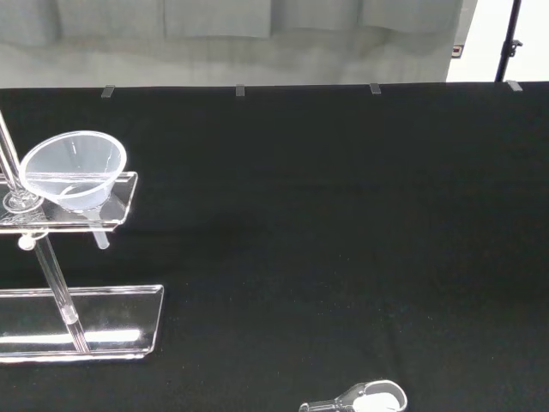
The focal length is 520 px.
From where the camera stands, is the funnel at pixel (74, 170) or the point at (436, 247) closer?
The funnel at pixel (74, 170)

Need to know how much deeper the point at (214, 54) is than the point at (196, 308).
Roughly 28.6 inches

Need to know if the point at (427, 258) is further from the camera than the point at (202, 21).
Nope

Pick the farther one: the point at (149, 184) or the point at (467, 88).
The point at (467, 88)

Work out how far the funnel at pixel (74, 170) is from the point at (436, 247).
Roughly 18.3 inches

